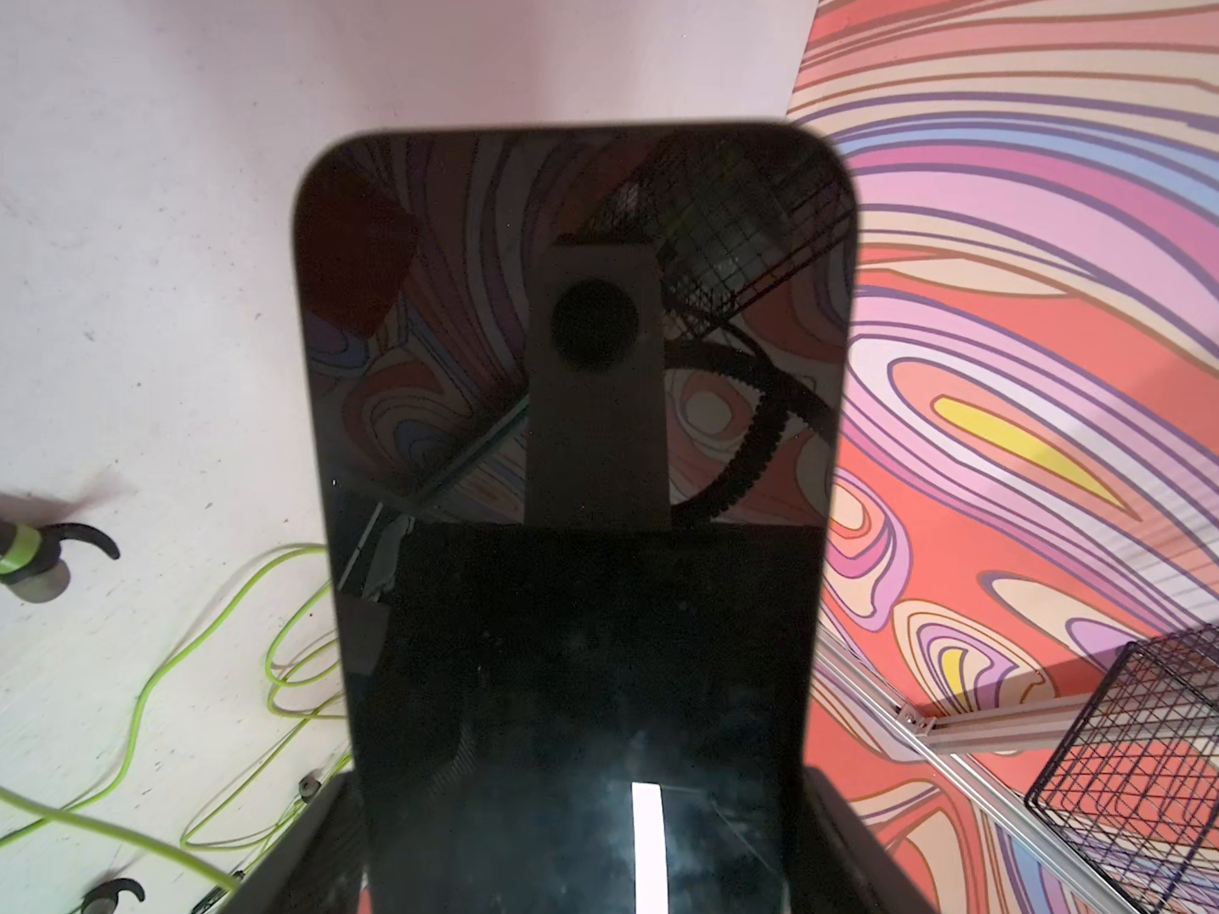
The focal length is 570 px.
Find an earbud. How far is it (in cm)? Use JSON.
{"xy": [16, 550], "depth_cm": 14.4}
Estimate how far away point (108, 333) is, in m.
0.139
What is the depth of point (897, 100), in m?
0.336
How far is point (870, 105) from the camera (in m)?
0.346
